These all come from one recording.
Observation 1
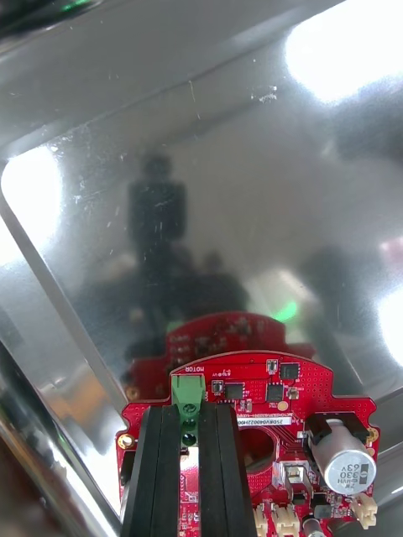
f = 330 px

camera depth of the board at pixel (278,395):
4.5 inches
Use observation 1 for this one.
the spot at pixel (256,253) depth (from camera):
4.8 inches
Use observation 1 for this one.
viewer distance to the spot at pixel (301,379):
4.5 inches
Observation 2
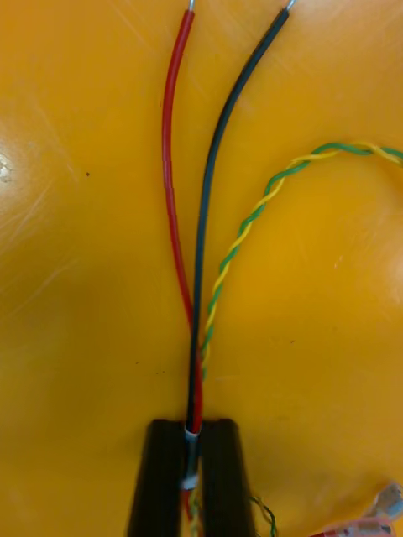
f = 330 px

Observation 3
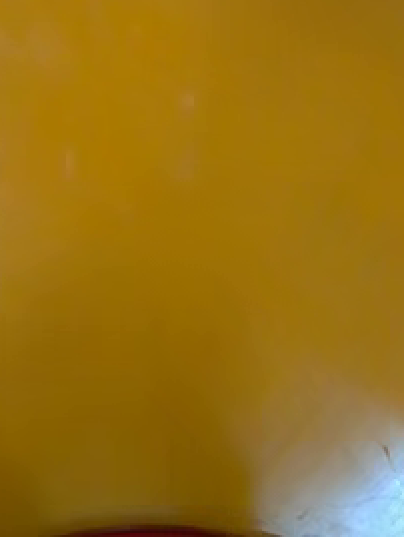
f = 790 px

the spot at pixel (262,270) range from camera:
4.1 inches
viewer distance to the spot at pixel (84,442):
4.3 inches
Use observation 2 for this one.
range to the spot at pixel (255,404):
3.7 inches
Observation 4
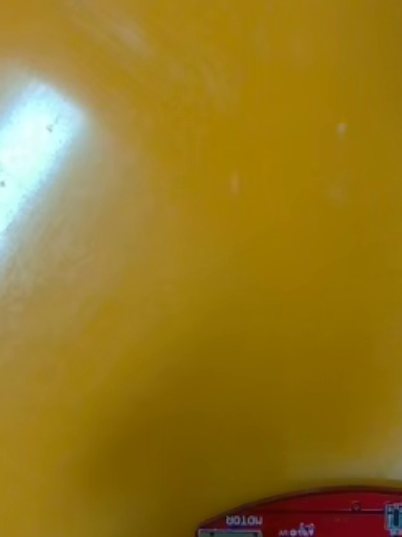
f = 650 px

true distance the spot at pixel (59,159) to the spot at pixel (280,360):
1.7 inches
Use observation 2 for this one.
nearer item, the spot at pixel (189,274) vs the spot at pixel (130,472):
The spot at pixel (189,274)
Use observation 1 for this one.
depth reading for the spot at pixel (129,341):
4.8 inches
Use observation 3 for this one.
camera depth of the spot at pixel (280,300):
4.2 inches
